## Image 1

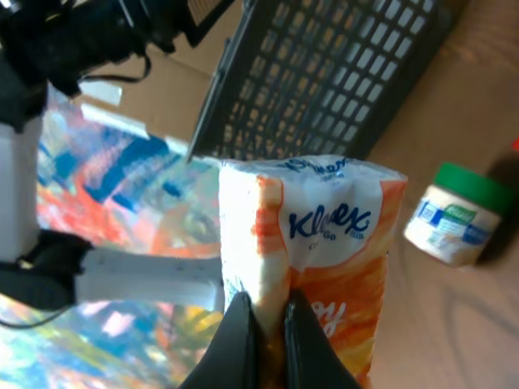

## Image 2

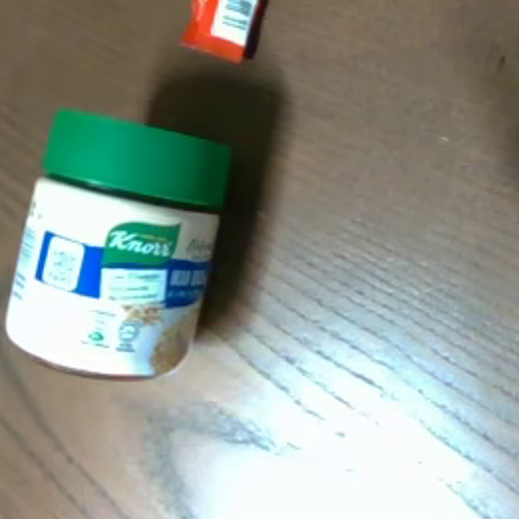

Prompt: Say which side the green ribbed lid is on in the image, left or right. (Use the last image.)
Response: left

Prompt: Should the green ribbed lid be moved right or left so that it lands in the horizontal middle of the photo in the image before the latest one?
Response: left

